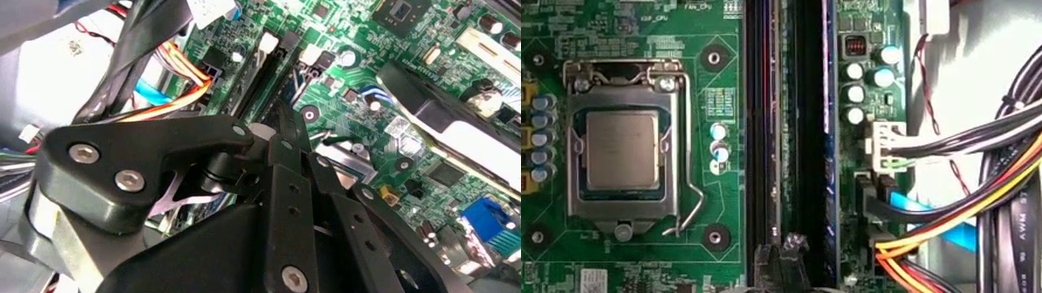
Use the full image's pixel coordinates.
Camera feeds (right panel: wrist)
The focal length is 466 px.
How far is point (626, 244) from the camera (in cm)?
19.5
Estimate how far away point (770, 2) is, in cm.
19.3
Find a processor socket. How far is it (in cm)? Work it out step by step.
Pixel: (621, 146)
Edges: (621, 111), (621, 191)
Size in the image = 191 - 111 = 80 px
Actual size ≈ 3.3 cm
Depth = focal length * actual size / size in the image = 466 * 3.3 / 80 = 19.2 cm
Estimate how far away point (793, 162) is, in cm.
19.3
